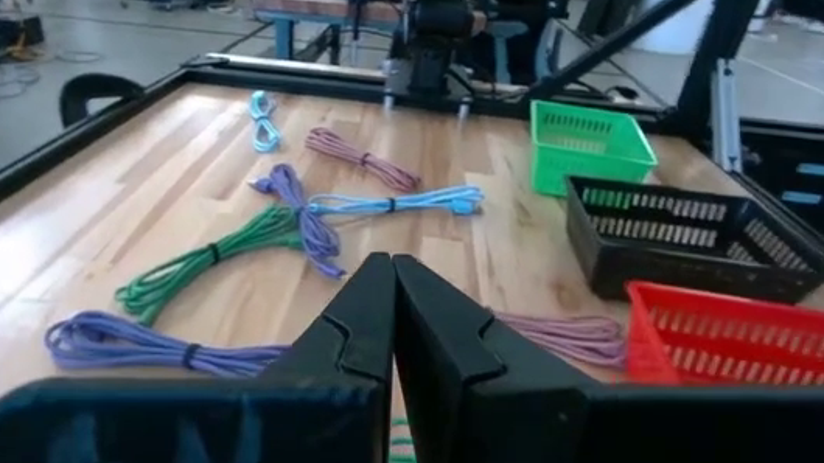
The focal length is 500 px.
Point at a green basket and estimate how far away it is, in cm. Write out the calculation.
Location: (579, 154)
Endpoints: (534, 149), (650, 149)
Size in the image = 650 - 534 = 116 px
Real size ≈ 12.3 cm
Distance from the camera = focal length × real size / size in the image = 500 × 12.3 / 116 = 53.0 cm
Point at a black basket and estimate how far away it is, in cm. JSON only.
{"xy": [678, 238], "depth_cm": 45.1}
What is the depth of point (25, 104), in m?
3.054
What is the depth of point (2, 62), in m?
3.478
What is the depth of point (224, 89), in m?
0.784
